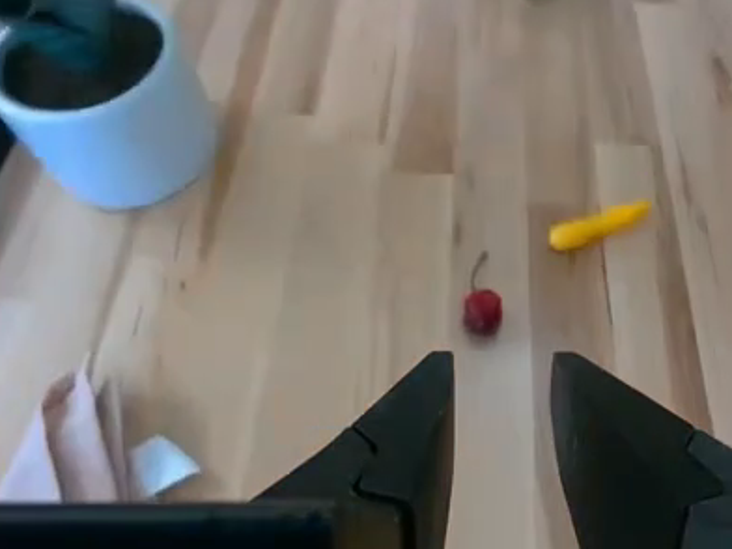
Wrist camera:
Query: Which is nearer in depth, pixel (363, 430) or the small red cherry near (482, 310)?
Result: pixel (363, 430)
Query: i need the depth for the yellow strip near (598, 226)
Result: 32.8 cm
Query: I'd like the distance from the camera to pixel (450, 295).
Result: 32.7 cm
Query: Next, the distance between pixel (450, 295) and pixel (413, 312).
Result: 2.3 cm
